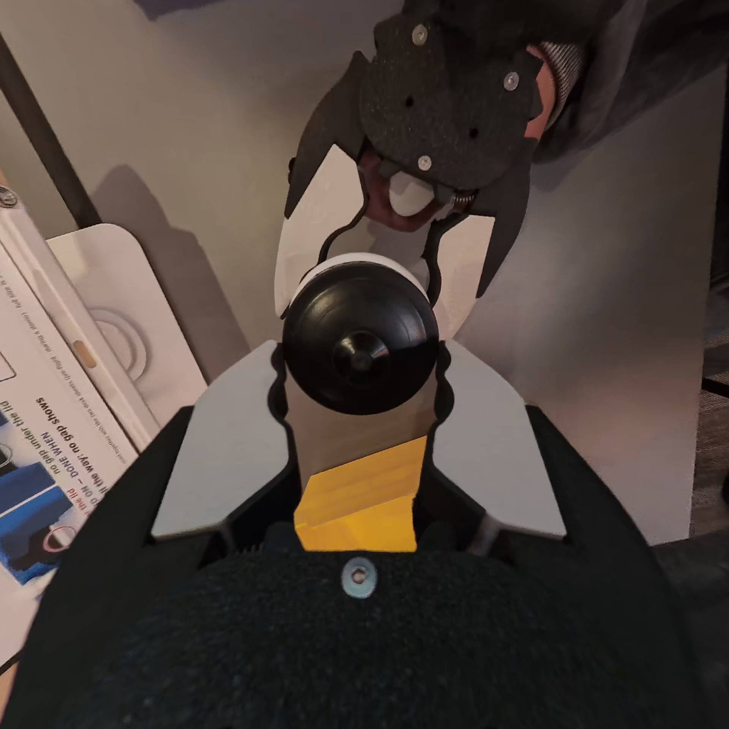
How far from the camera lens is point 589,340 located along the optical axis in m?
0.342

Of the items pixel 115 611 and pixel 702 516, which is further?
pixel 702 516

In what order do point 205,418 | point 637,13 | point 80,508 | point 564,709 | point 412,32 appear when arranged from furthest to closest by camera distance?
point 80,508, point 637,13, point 412,32, point 205,418, point 564,709

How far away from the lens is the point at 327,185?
0.479ft

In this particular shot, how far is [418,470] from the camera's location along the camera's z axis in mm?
316

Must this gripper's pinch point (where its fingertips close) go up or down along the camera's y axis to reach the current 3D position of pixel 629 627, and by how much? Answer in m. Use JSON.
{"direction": "down", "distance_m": 0.050}

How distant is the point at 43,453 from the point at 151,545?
0.684 ft

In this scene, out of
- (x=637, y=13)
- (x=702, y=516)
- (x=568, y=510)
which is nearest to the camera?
(x=568, y=510)

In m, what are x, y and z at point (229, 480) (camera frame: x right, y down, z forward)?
(-0.030, 0.026, 0.068)

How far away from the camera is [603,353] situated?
0.347 m

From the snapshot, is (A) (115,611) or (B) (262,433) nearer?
(A) (115,611)

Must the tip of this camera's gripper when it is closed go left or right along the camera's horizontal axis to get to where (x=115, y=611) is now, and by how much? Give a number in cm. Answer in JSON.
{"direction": "left", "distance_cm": 3.8}

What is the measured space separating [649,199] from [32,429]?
52.8 centimetres

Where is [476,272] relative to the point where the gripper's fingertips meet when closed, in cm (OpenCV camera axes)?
(5.9, -3.8, 1.6)

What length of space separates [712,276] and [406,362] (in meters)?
0.463

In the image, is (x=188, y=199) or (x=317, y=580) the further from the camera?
(x=188, y=199)

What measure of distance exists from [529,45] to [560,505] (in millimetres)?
214

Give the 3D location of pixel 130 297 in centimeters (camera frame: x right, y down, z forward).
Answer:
(-24.3, -7.0, 31.8)

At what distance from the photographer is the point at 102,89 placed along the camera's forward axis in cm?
26.2

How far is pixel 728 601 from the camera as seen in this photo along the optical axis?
16.7cm

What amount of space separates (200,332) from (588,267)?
417 millimetres

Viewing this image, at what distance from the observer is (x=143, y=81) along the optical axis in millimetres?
261

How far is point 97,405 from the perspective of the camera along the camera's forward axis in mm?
211

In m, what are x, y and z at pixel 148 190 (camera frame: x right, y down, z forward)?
(-0.204, -0.164, 0.289)

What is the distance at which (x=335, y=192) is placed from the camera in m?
0.147

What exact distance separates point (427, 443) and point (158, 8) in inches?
15.48

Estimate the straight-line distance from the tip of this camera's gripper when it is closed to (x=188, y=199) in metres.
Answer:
0.268
